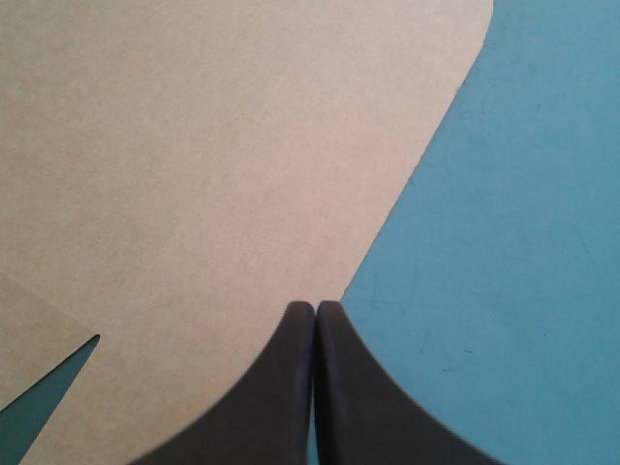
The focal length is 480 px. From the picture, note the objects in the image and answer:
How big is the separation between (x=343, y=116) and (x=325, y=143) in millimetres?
23

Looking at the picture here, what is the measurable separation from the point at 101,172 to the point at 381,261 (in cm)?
16.9

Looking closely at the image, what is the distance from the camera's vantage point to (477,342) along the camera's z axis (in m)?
0.274

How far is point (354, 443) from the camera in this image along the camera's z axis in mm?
64

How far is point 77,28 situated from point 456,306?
0.287 metres

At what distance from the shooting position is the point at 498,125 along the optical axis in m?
0.322

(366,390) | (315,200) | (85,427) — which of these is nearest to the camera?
(366,390)

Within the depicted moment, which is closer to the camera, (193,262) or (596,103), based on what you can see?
(193,262)

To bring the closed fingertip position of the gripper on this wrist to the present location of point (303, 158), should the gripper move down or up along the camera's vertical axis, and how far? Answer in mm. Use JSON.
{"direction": "up", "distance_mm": 64}

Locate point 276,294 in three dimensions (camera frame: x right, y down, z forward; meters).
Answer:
(-0.018, 0.047, 0.264)

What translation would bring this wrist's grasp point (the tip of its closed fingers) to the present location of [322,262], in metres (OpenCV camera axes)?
(0.006, -0.002, 0.151)

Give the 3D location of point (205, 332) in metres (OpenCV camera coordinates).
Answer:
(-0.054, 0.065, 0.253)

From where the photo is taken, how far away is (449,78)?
12.88 inches

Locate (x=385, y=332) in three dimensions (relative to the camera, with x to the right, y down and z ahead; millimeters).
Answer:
(43, 69, 269)

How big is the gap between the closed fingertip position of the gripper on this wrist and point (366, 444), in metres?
0.059

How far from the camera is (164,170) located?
279mm

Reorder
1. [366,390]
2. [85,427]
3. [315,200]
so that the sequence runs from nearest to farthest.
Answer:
[366,390], [85,427], [315,200]

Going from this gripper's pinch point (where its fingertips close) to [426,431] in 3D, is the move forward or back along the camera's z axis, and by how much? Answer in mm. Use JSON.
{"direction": "back", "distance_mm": 55}

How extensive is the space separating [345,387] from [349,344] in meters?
0.016

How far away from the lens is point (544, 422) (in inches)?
10.42

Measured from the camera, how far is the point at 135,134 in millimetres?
284

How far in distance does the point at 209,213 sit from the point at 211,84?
8.5cm

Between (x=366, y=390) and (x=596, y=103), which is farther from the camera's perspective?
(x=596, y=103)

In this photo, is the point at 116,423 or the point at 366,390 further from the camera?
the point at 116,423

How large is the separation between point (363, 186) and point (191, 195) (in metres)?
0.103

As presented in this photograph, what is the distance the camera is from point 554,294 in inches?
11.38

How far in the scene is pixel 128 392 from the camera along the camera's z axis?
23.9 centimetres
